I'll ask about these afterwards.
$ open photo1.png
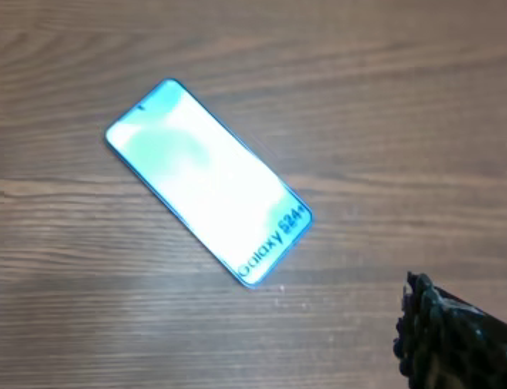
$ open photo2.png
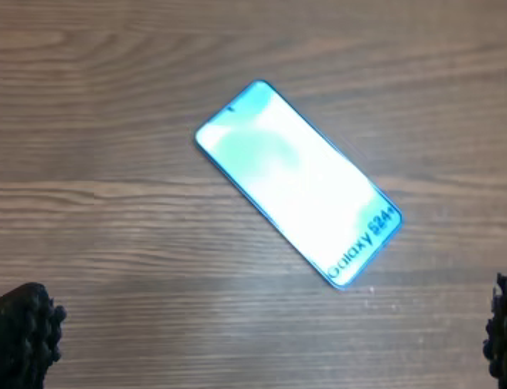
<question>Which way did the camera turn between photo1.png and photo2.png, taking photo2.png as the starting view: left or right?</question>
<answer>right</answer>
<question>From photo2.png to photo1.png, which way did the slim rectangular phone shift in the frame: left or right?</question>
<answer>left</answer>
